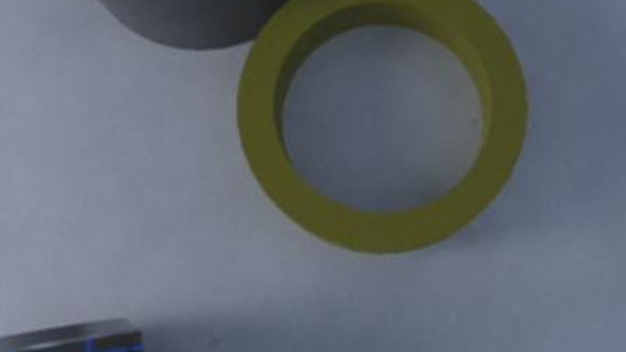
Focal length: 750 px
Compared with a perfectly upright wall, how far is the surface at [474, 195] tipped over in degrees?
90°

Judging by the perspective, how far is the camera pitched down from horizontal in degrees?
79°

